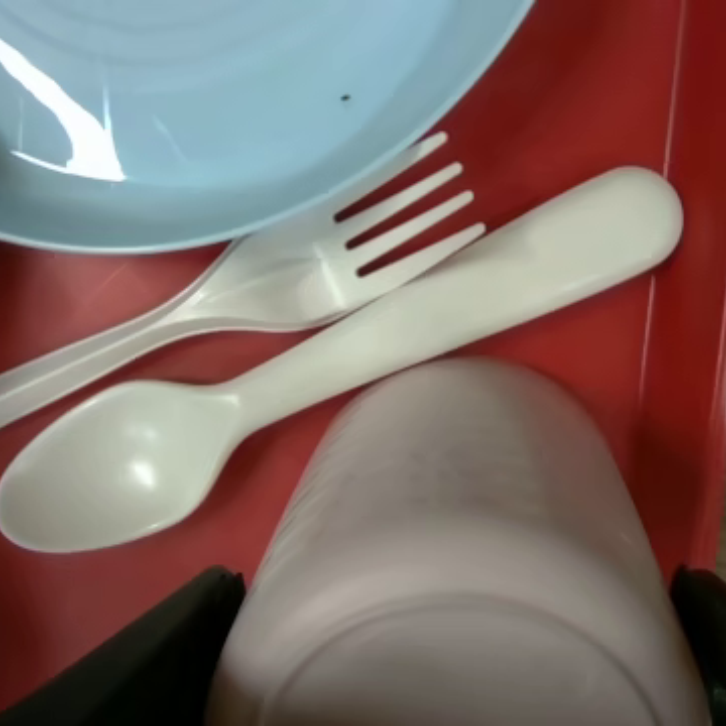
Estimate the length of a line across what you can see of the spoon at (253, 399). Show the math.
Actual size ≈ 16.0 cm
Edge pixels: (0, 527), (672, 190)
Apparent size = √((672 − 0)² + (527 − 190)²) = 752 px
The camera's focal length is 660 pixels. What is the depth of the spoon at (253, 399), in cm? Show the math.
Depth = focal length × actual size ÷ apparent size = 660 × 16.0 ÷ 752 = 14.0 cm
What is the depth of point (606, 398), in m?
0.147
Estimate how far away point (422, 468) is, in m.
0.087
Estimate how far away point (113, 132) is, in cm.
14.3
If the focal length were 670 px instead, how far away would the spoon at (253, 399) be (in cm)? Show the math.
Depth = focal length × actual size ÷ apparent size = 670 × 16.0 ÷ 752 = 14.3 cm
